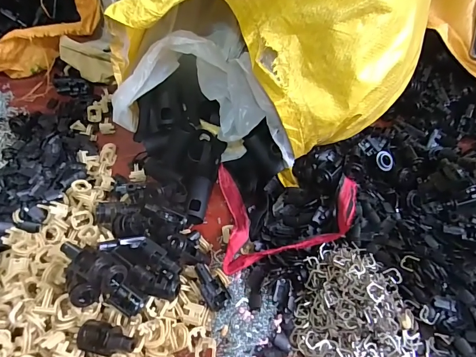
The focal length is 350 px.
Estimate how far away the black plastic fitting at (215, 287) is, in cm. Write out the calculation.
Endpoints: (195, 264), (224, 307)
Real size ≈ 5.8 cm
Size in pixels = √((224 - 195)² + (307 - 264)²) = 52 px
Depth = focal length · real size / size in pixels = 350 · 5.8 / 52 = 39.0 cm
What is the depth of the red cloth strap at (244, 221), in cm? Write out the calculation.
Endpoints: (220, 188), (357, 188)
Real size ≈ 18.0 cm
Size in pixels = 357 - 220 = 137 px
Depth = focal length · real size / size in pixels = 350 · 18.0 / 137 = 46.0 cm
